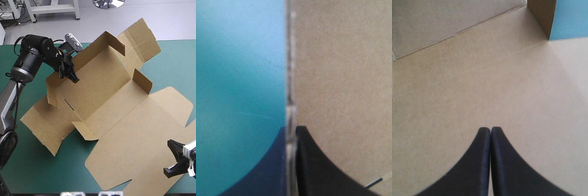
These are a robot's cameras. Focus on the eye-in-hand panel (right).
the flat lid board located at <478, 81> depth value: 34.2 cm
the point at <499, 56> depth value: 37.2 cm
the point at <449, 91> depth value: 33.4 cm
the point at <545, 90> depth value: 31.6 cm
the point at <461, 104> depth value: 31.5 cm
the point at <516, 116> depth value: 29.4 cm
